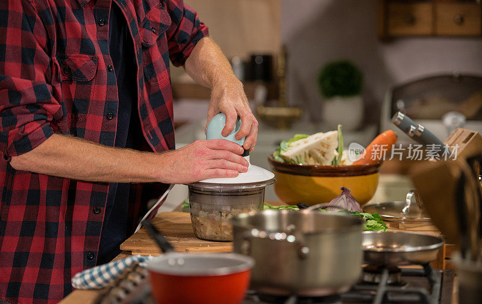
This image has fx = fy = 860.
<question>How far apart are the stainless steel pot at (300, 251) and the frying pan at (399, 248) in real space, point to point? Measure in m. Just the number.</question>
<answer>0.30</answer>
<question>Which object lies further away from the lens, the spot at pixel (44, 121) or the orange ceramic pot at (323, 182)?</question>
<answer>orange ceramic pot at (323, 182)</answer>
<question>In terms of depth, which comes first from the camera: the frying pan at (399, 248) or the spot at pixel (37, 254)?</question>
<answer>frying pan at (399, 248)</answer>
<question>How far away from the viewer does the stainless steel pot at (300, 251) sit? Measure in m. Just the number.</question>
<answer>1.32</answer>
<question>Depth reading at the striped kitchen towel? Measure in m. Just the number.</question>
<answer>1.48</answer>
<question>Guess how far the spot at pixel (116, 45) is from the lens. Measure in m. Just the number.</question>
<answer>2.05</answer>
<question>How far into the scene is the spot at pixel (88, 156), counting from the camera? Measure in m. Just the number.</question>
<answer>1.80</answer>
<question>Please estimate how far the striped kitchen towel at (105, 272) lies from the orange ceramic pot at (323, 182). Measure in m. Just the number.</question>
<answer>0.72</answer>
